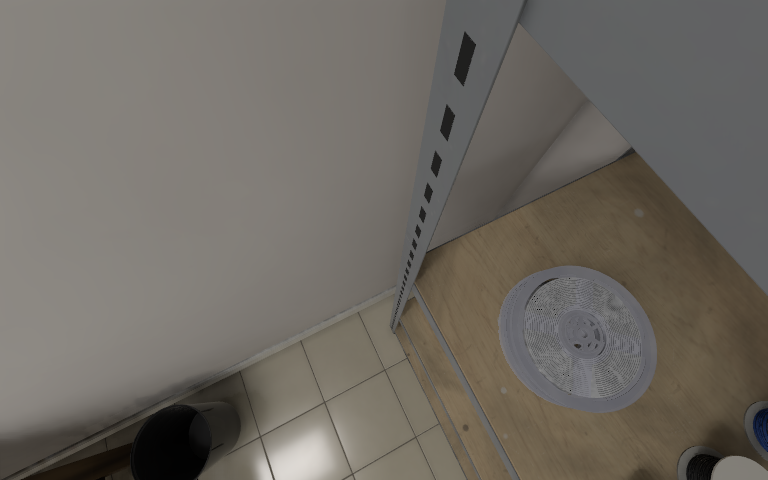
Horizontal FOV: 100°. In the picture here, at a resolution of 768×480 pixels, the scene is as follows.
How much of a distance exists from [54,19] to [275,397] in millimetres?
1341

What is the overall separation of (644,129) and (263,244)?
0.49m

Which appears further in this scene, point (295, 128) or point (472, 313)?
point (472, 313)

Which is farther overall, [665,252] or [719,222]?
[665,252]

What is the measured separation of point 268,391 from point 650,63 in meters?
1.46

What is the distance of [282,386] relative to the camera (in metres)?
1.28

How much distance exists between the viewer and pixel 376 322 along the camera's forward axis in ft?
4.49

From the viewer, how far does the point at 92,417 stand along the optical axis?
935mm

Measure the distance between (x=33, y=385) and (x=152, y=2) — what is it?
0.72 metres

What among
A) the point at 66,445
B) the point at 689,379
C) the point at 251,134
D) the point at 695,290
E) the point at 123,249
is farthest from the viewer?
the point at 66,445

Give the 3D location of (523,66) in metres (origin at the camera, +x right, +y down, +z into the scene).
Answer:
(0.178, -0.221, 0.411)

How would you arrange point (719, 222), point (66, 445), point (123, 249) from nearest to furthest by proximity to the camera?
point (719, 222), point (123, 249), point (66, 445)

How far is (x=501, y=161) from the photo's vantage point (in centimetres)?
66.4

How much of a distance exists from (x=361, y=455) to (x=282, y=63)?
4.372ft

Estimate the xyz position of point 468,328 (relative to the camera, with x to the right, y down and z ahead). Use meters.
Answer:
(0.115, 0.121, 0.441)

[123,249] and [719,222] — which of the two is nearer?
[719,222]

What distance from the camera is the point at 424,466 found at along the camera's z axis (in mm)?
1189

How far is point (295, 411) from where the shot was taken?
125.0 centimetres

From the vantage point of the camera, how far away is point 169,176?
0.30m

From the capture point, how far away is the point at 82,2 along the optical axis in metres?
0.17

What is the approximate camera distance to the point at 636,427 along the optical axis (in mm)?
400

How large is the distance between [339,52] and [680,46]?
256mm

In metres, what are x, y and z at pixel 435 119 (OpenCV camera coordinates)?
(0.029, -0.067, 0.179)
